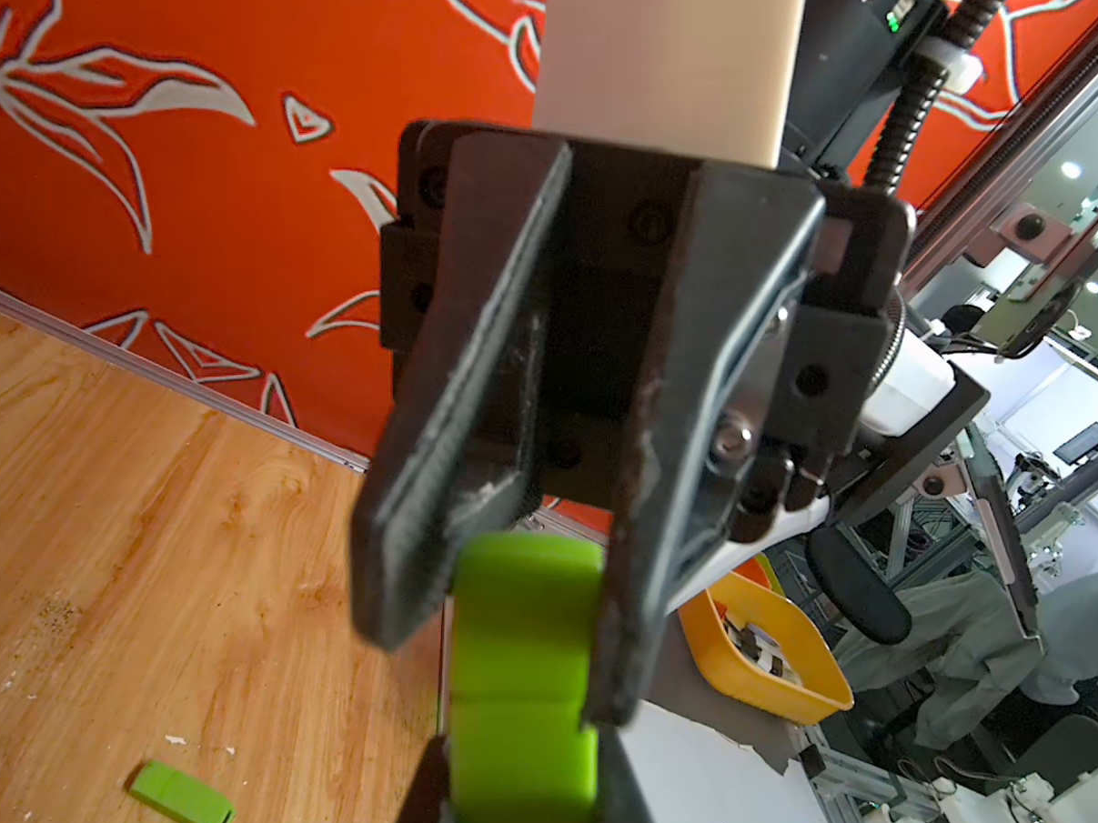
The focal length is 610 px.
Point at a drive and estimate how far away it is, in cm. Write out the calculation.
Location: (524, 742)
Opposite edges: (448, 754), (597, 758)
Size in the image = √((597 - 448)² + (758 - 754)²) = 149 px
Physical size ≈ 1.9 cm
Distance from the camera = focal length · physical size / size in the image = 610 · 1.9 / 149 = 7.8 cm
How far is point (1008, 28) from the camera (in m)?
0.554
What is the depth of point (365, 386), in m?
0.693
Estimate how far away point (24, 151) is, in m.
0.538
